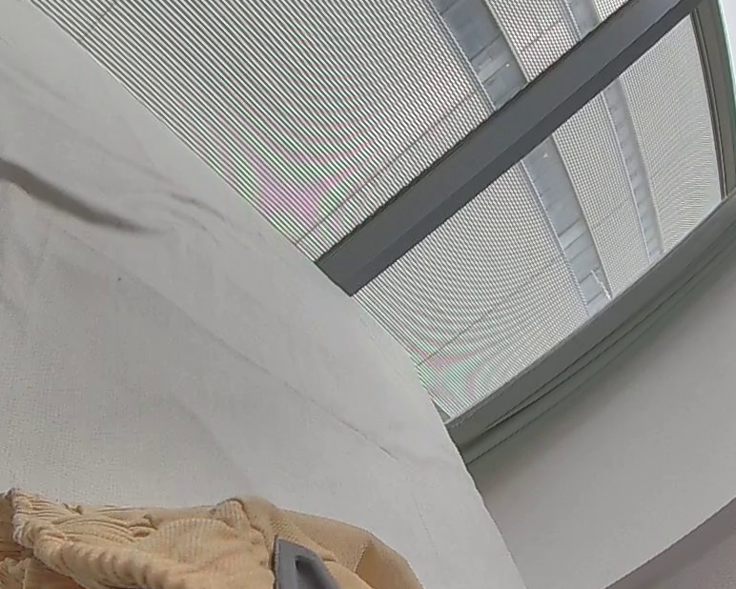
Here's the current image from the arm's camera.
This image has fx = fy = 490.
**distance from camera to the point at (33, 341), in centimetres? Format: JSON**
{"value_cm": 29}

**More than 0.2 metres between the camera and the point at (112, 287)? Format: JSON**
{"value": true}

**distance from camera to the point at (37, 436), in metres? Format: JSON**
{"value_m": 0.24}

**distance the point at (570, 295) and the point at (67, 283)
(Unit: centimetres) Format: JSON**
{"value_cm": 195}

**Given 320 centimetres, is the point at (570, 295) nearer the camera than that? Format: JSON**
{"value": true}

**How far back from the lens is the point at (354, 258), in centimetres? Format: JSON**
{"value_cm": 152}

